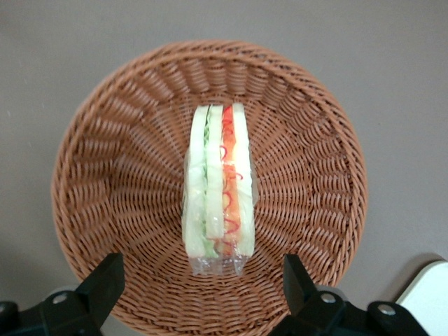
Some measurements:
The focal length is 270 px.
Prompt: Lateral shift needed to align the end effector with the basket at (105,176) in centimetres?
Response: 11.2 centimetres to the left

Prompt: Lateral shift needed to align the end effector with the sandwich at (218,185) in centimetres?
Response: 0.7 centimetres to the right

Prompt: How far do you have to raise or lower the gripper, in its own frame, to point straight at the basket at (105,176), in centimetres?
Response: 2.8 centimetres up

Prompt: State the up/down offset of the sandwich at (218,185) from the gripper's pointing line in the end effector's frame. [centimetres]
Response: 3.5 centimetres up

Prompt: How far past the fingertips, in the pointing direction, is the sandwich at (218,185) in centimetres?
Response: ~4.6 centimetres

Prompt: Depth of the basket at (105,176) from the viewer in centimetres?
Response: ~28.0 centimetres

